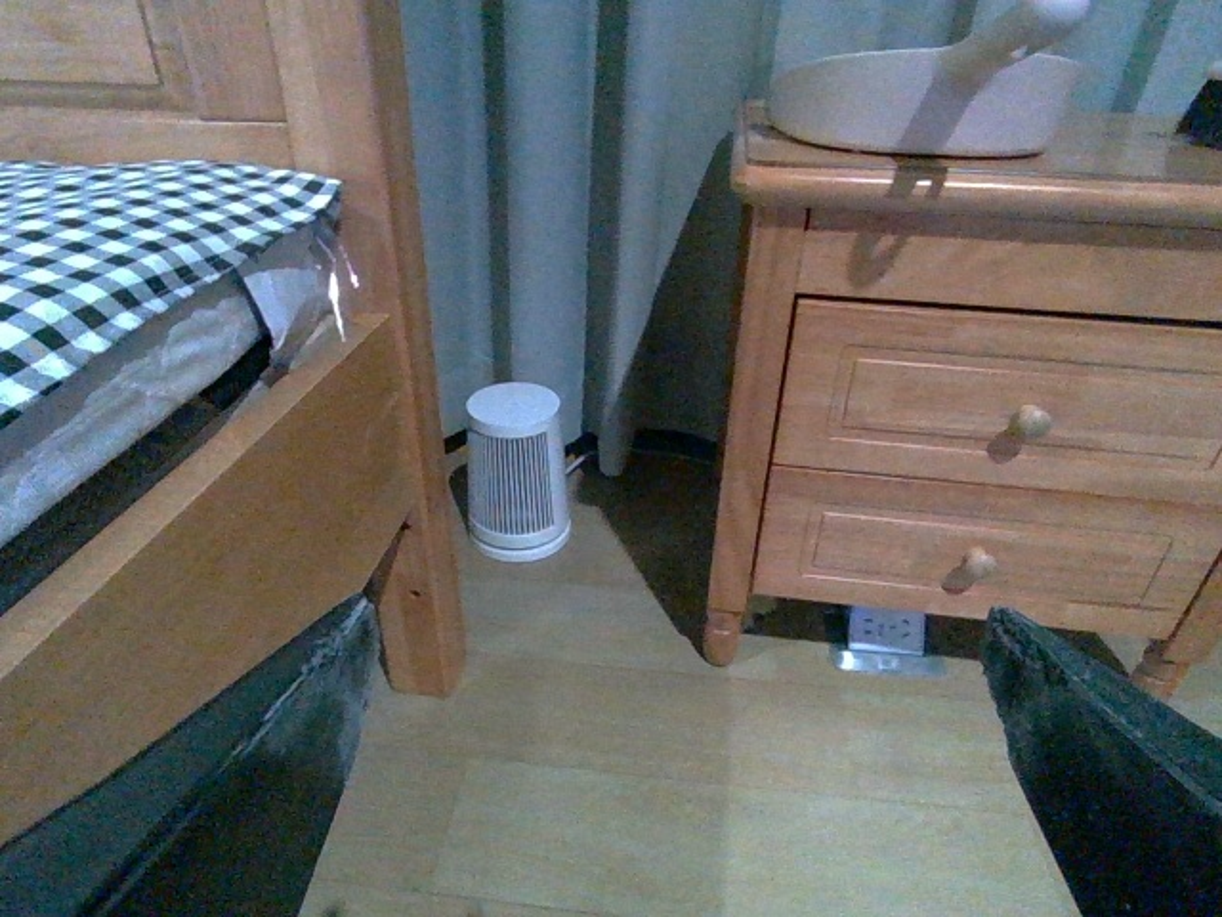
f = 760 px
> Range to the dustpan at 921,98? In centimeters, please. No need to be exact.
About 51 cm from the camera.
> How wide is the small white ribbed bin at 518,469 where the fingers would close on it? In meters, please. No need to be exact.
0.11 m, roughly.
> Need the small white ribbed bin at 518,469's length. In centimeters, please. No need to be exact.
About 21 cm, I think.
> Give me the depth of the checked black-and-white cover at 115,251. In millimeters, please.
About 321 mm.
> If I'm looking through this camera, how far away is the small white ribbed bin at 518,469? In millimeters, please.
It's about 882 mm away.
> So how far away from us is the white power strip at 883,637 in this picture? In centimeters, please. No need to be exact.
I'd estimate 79 cm.
